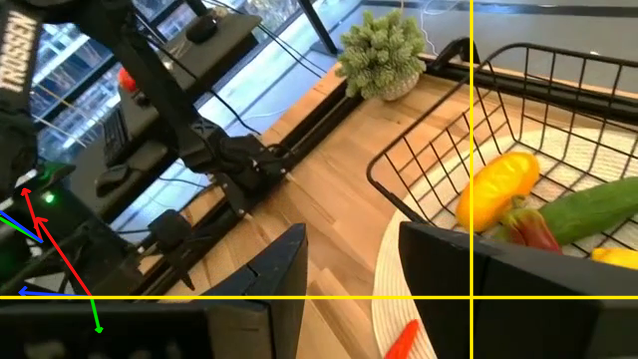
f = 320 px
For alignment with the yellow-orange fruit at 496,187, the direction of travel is right.
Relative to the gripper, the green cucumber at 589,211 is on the right.
